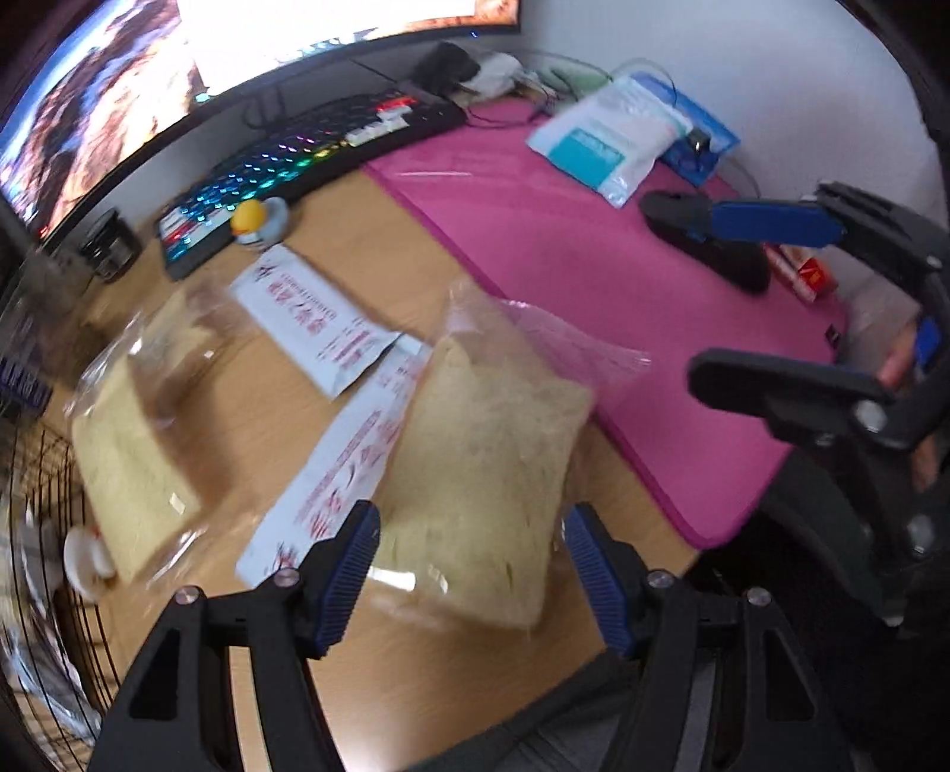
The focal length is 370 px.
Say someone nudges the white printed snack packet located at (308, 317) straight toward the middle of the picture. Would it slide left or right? right
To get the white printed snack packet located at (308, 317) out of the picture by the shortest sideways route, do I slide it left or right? left
